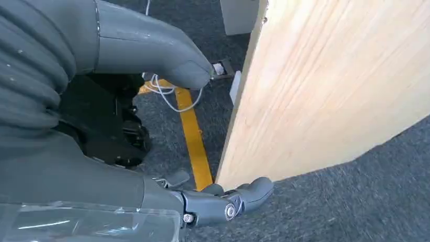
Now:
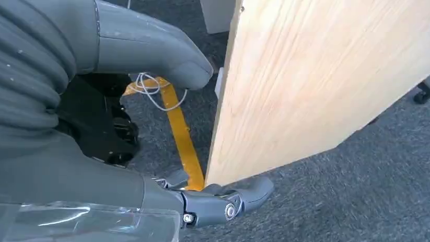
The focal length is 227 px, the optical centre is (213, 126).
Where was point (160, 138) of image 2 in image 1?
[172, 140]
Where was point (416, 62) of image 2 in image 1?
out of view
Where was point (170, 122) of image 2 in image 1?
[182, 124]
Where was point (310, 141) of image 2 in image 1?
[326, 153]
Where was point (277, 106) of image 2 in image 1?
[295, 119]
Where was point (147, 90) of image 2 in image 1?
[161, 90]
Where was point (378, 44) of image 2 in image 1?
[413, 59]
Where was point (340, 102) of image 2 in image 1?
[363, 116]
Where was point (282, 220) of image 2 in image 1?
[292, 233]
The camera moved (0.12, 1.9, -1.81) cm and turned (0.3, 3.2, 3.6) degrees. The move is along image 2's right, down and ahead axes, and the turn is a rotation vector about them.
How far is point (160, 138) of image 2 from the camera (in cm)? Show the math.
Match in image 1: (172, 140)
Lens distortion: small
With the camera's turn undone = (172, 140) rotated by (-0.3, -3.2, -3.6) degrees = (160, 144)
Disparity in y = 144 - 138 = 6 px, too small to triangulate
Depth ~ 83.4 cm
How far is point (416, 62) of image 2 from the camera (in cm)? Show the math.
Match in image 1: out of view, so can't triangulate
Depth ~ 51.3 cm
